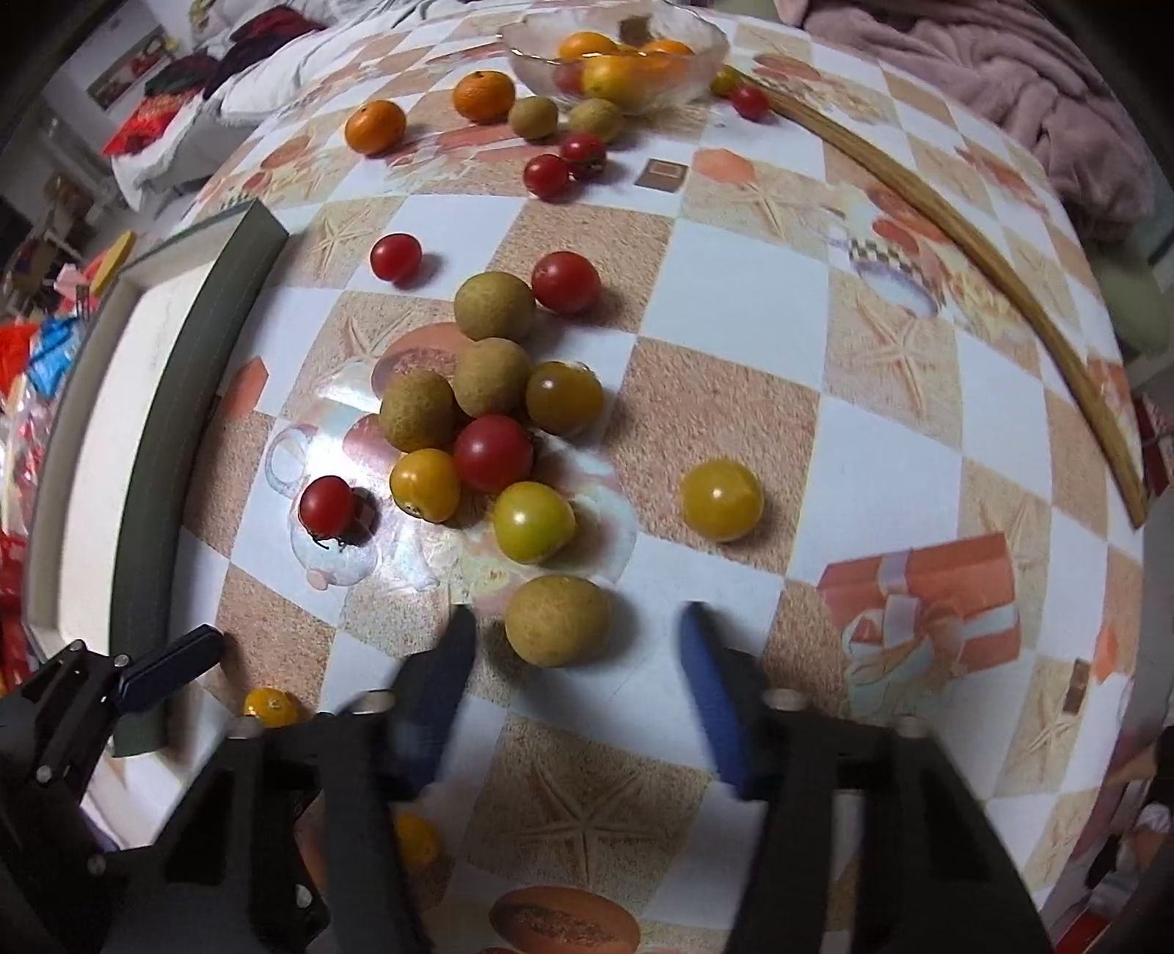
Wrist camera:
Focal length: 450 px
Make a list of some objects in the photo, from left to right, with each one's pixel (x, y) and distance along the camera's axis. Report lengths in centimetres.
- red cherry tomato: [326, 508], 12.8 cm
- red cherry tomato: [394, 257], 14.9 cm
- brown round fruit: [417, 412], 12.7 cm
- yellow cherry tomato: [420, 843], 10.3 cm
- yellow cherry tomato: [425, 483], 12.2 cm
- brown round fruit: [491, 376], 12.4 cm
- red cherry tomato: [493, 453], 12.2 cm
- brown round fruit: [494, 304], 12.8 cm
- yellow-green tomato: [532, 522], 11.6 cm
- red cherry tomato: [547, 176], 15.1 cm
- brown round fruit: [553, 620], 10.8 cm
- red cherry tomato: [563, 282], 13.1 cm
- red cherry tomato: [585, 153], 15.0 cm
- yellow cherry tomato: [722, 500], 11.3 cm

